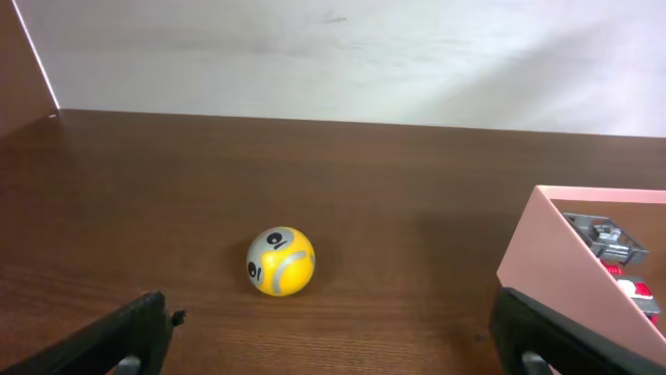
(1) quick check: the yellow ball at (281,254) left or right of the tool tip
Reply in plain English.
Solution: Left, no doubt.
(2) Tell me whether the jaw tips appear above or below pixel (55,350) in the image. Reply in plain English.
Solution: The jaw tips appear above pixel (55,350) in the image.
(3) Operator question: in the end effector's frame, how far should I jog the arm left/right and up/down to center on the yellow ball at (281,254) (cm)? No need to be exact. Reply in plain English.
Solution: Go 4 centimeters left and 10 centimeters down.
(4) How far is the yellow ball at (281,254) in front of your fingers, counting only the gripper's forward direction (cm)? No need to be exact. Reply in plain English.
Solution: The yellow ball at (281,254) is 15 centimeters ahead.
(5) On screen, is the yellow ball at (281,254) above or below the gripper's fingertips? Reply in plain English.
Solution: The yellow ball at (281,254) appears above the gripper's fingertips in the photo.
